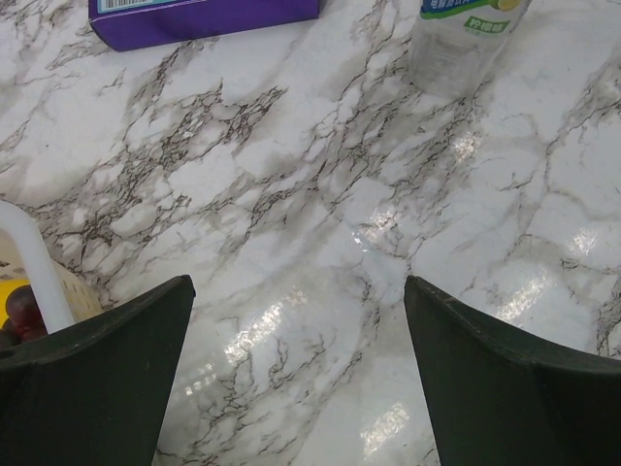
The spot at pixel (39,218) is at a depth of thirty-two centimetres.
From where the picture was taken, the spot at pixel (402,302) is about twenty-eight centimetres away.
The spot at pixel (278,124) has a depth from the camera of thirty-two centimetres.
